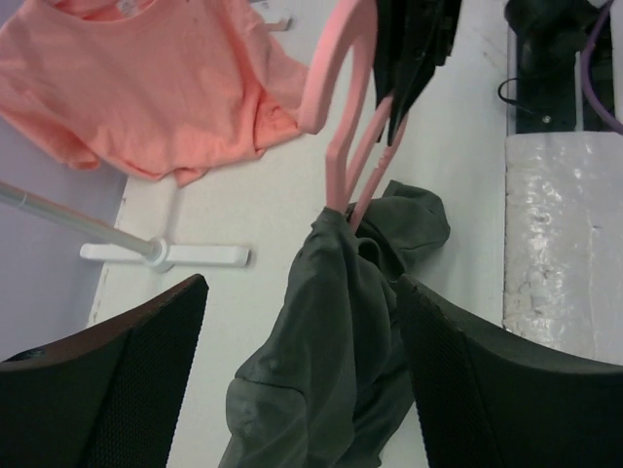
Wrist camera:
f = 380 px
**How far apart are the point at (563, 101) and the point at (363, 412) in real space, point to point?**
The distance is about 48.5 cm.

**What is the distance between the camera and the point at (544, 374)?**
About 6.2 cm.

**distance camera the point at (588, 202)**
That's 46.4 cm.

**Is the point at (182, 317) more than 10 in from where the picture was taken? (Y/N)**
N

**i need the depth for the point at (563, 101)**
About 50.5 cm.

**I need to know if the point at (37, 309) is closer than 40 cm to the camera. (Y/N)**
N

